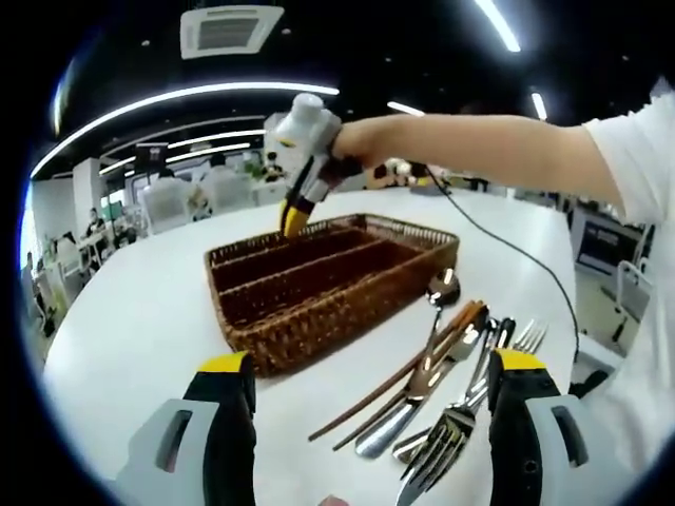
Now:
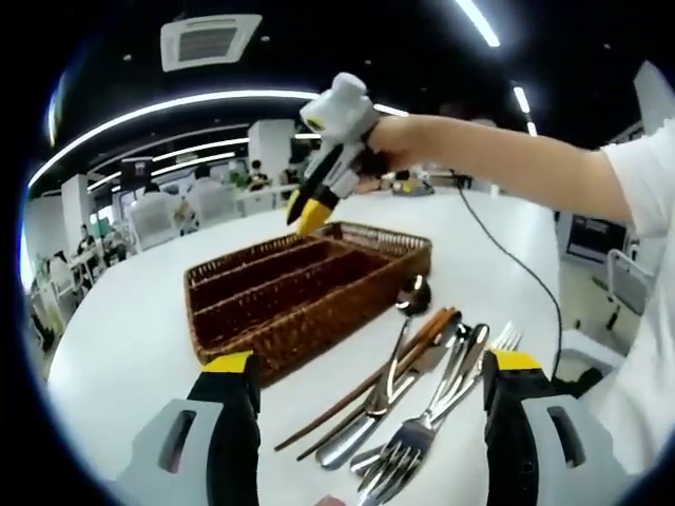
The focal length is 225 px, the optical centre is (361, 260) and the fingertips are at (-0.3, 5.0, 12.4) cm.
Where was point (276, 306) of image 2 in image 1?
[306, 290]
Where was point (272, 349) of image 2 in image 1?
[308, 332]
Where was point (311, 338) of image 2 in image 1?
[346, 323]
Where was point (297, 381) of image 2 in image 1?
[334, 365]
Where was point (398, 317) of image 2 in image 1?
[430, 307]
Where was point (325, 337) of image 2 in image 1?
[360, 323]
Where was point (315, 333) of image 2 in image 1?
[351, 318]
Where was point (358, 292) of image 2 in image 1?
[392, 280]
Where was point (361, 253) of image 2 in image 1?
[391, 243]
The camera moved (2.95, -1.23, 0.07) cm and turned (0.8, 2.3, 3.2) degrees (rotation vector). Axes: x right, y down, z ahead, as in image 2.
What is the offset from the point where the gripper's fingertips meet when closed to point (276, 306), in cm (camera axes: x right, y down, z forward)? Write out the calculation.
Match in image 1: (306, 290)
Lens distortion: too large to triangulate
Depth ≈ 25.6 cm
Right of the camera ≈ -10.4 cm
Down from the camera ≈ 5.6 cm
Offset = (right, down, depth) − fingertips = (-10.4, 5.6, 25.6) − (-0.3, 5.0, 12.4) = (-10.1, 0.6, 13.2) cm
Would closing now pinch that exact spot? no
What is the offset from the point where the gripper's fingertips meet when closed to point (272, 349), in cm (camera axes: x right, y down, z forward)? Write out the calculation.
Match in image 1: (308, 332)
Lens distortion: too large to triangulate
Depth ≈ 17.1 cm
Right of the camera ≈ -7.7 cm
Down from the camera ≈ 7.7 cm
Offset = (right, down, depth) − fingertips = (-7.7, 7.7, 17.1) − (-0.3, 5.0, 12.4) = (-7.4, 2.7, 4.7) cm
Would closing now pinch that exact spot? no
